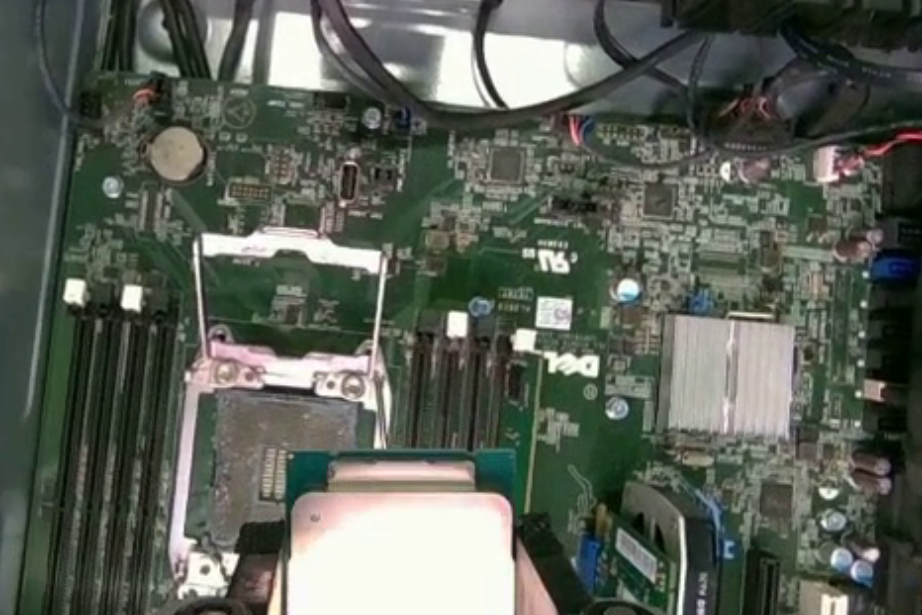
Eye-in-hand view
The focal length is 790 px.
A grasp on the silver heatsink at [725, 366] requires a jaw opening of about 46 millimeters.
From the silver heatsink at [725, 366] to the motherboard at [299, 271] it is 157 millimeters.
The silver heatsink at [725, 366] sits 280 millimeters from the camera.
